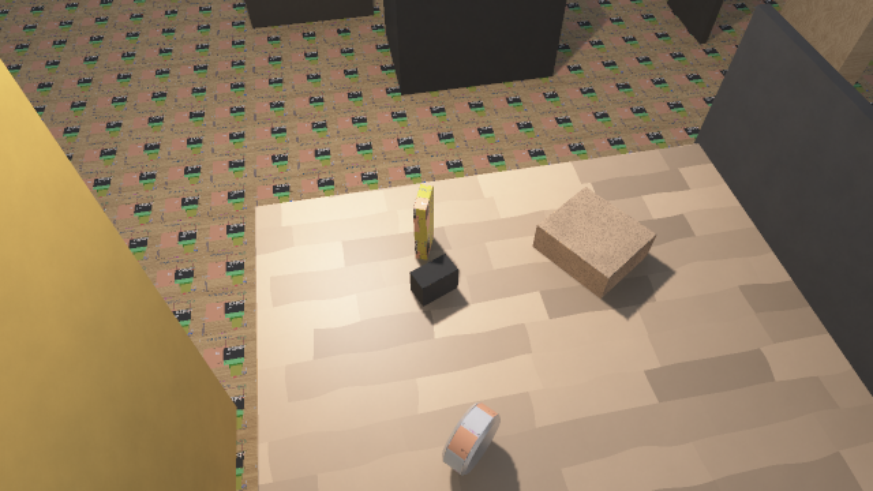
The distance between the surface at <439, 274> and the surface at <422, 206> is 10.4 cm.
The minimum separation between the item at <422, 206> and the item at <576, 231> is 16.3 cm.
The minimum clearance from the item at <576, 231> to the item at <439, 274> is 14.7 cm.
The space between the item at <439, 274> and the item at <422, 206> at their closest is 3.4 cm.
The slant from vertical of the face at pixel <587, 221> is 90°.
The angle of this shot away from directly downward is 38°.
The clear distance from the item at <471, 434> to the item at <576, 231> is 26.6 cm.
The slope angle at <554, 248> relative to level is 89°.
